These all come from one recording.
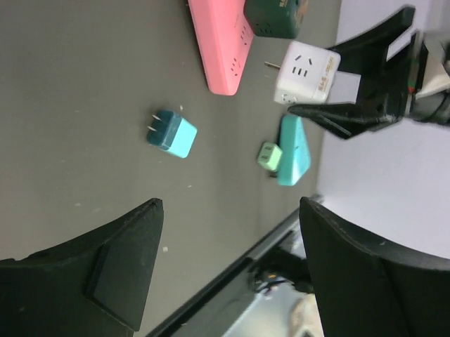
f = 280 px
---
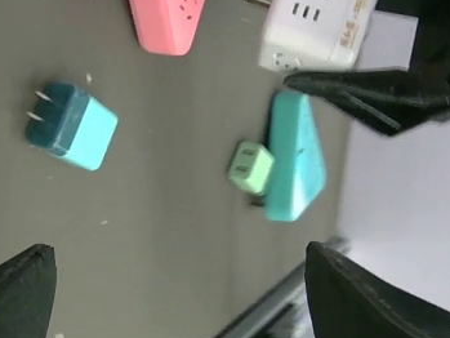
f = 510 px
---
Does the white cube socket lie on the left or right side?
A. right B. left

A.

